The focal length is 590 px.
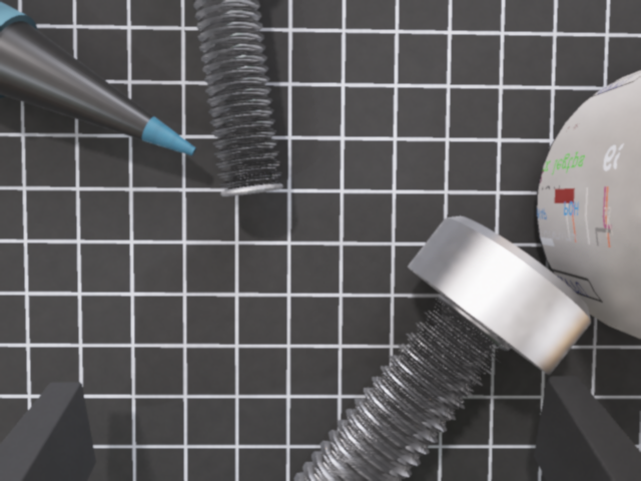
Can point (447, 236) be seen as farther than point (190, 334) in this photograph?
No

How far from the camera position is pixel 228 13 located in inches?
4.03

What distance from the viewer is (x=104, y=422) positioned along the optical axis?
121mm

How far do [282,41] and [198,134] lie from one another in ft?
0.08

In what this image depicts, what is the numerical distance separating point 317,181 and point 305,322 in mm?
29

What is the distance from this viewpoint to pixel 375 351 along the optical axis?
0.12 meters

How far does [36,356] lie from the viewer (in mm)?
120

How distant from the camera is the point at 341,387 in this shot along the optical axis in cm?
12.1

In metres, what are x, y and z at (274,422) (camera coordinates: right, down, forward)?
(-0.009, 0.037, 0.122)

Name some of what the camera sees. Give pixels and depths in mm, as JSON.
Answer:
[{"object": "bolt", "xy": [452, 350], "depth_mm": 99}]

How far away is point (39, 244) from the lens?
11.8 cm

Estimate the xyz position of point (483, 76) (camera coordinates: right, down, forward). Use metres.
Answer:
(0.033, -0.033, 0.118)

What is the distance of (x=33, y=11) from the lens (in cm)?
11.5

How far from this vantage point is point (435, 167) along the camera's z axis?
119mm

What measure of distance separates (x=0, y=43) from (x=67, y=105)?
14 millimetres

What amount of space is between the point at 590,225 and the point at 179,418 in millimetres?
86
